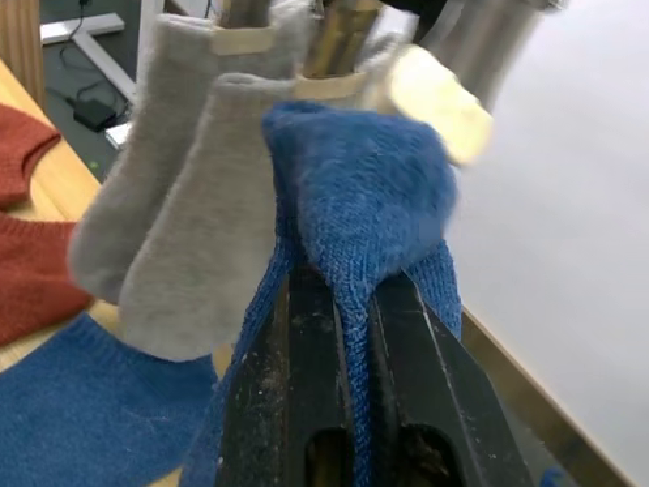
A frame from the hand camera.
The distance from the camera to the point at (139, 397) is 0.265 metres.
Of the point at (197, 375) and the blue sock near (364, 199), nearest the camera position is the blue sock near (364, 199).
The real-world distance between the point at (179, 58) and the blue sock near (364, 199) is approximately 0.114 metres.
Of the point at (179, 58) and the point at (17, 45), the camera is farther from the point at (17, 45).
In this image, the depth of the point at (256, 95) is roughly 0.156 metres.
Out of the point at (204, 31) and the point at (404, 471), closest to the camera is the point at (404, 471).
